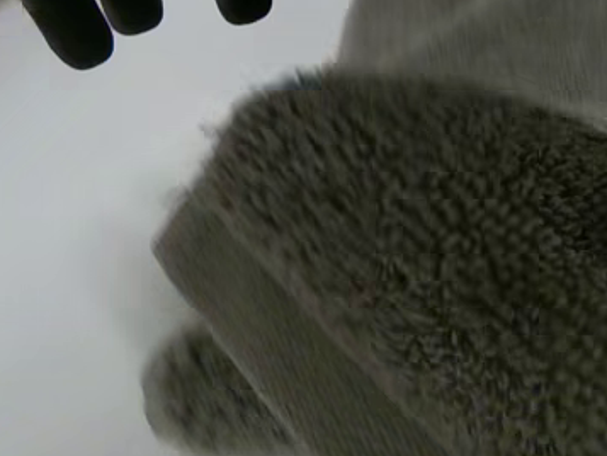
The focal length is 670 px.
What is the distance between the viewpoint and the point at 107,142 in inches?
15.44

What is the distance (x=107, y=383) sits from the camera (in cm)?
29.1

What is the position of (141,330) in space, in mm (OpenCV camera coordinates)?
(-72, 45, 303)

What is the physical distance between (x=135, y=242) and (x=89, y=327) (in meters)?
0.048

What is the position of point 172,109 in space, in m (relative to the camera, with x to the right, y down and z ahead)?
(-0.078, -0.070, 0.394)

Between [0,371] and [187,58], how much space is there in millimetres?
217

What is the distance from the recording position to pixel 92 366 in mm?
298

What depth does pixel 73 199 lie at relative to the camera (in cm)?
36.7

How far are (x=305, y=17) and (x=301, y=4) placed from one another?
0.055 ft

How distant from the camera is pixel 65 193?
37.4cm

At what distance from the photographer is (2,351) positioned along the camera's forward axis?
0.315m

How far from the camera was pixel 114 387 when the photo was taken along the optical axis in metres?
0.289

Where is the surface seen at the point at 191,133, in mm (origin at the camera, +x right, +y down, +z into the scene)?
(-64, -54, 380)

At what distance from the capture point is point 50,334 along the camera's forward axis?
0.314 m

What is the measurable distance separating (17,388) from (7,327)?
3.6cm

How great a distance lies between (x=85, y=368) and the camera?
0.298 meters
